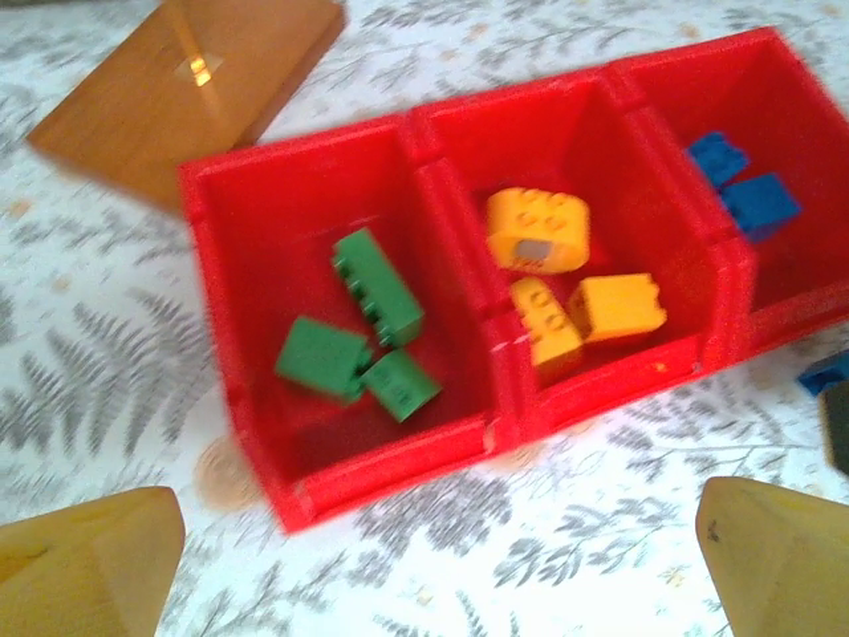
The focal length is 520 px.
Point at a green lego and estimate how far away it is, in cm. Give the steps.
Pixel: (399, 384)
Edge pixels: (378, 361), (421, 406)
Apparent size = sqrt((421 - 378)^2 + (406 - 361)^2) = 62 px
Actual size: about 3.2 cm
Depth = focal length * actual size / apparent size = 520 * 3.2 / 62 = 26.8 cm
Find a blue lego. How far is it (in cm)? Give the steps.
Pixel: (759, 202)
Edge pixels: (745, 180), (777, 229)
Apparent size = sqrt((777 - 745)^2 + (229 - 180)^2) = 59 px
Actual size: about 3.7 cm
Depth = focal length * actual size / apparent size = 520 * 3.7 / 59 = 32.6 cm
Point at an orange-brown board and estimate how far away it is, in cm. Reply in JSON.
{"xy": [137, 118], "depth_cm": 33.9}
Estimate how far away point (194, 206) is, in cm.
24.3
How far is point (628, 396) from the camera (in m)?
0.265
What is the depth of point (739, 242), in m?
0.252
